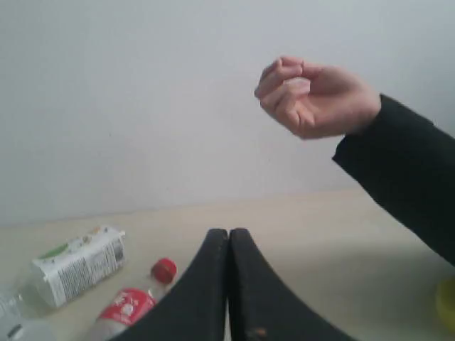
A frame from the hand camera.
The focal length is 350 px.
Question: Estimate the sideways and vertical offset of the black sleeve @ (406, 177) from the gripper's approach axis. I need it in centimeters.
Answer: right 17.4 centimeters / down 6.4 centimeters

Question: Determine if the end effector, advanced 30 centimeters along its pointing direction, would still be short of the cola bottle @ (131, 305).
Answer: nope

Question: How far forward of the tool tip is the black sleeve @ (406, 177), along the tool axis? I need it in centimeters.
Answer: 20.9 centimeters

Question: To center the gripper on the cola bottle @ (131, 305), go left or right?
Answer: left

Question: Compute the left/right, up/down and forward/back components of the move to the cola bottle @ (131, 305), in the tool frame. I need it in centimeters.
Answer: left 9.9 centimeters / down 20.4 centimeters / forward 19.4 centimeters

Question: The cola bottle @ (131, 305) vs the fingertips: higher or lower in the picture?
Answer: lower

